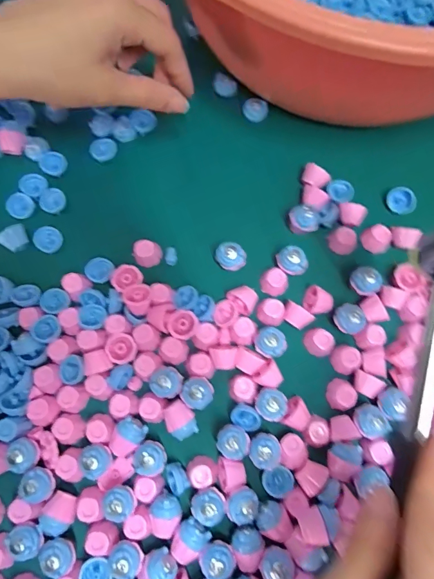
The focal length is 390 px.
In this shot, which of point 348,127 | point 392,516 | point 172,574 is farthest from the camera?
point 348,127

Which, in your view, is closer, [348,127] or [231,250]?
[231,250]

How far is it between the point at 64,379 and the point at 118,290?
7.1 cm

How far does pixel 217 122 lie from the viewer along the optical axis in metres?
0.34

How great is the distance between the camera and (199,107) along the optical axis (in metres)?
0.34

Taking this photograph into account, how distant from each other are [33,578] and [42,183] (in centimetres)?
27.0

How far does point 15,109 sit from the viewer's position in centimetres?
32.3

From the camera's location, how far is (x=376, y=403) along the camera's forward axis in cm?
26.3

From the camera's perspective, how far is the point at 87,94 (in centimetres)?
23.4

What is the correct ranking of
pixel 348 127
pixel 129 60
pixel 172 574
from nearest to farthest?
1. pixel 172 574
2. pixel 129 60
3. pixel 348 127

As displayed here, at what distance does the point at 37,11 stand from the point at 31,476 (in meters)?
0.27

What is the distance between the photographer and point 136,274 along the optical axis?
0.29 metres

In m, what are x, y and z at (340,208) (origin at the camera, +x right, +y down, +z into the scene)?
(0.094, -0.061, 0.297)

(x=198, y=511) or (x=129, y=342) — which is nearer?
(x=198, y=511)

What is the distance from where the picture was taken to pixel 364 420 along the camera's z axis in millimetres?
254

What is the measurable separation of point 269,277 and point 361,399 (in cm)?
10.6

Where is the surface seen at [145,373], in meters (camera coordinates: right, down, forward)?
(-0.048, 0.057, 0.269)

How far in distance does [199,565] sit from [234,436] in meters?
0.08

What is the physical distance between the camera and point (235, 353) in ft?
0.90

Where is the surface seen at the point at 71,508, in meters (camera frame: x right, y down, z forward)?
(-0.091, 0.137, 0.246)

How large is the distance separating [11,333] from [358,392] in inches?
9.69

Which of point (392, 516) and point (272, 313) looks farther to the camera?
point (272, 313)

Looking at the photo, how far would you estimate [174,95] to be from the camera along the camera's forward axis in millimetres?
263
